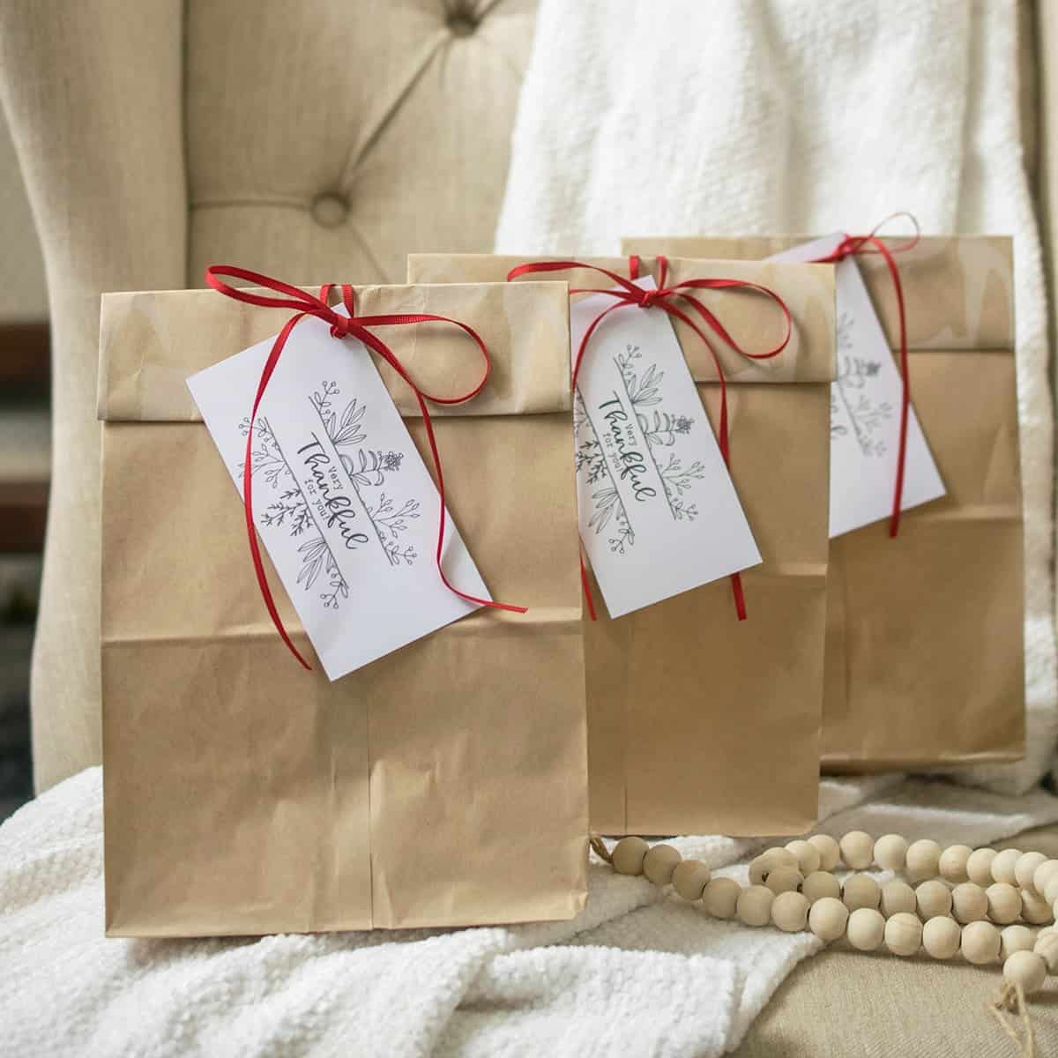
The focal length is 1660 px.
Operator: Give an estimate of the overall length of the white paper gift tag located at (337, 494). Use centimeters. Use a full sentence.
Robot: In the real world, the longest dimension of the white paper gift tag located at (337, 494) is about 10.4 centimeters.
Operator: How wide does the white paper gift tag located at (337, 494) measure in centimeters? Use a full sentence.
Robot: To grasp the white paper gift tag located at (337, 494), the gripper must open about 6.2 centimeters.
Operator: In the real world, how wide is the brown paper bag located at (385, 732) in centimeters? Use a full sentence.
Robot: The estimated width of the brown paper bag located at (385, 732) is 14.8 centimeters.
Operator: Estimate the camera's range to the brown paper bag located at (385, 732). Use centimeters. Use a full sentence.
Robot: The brown paper bag located at (385, 732) sits 51.5 centimeters from the camera.
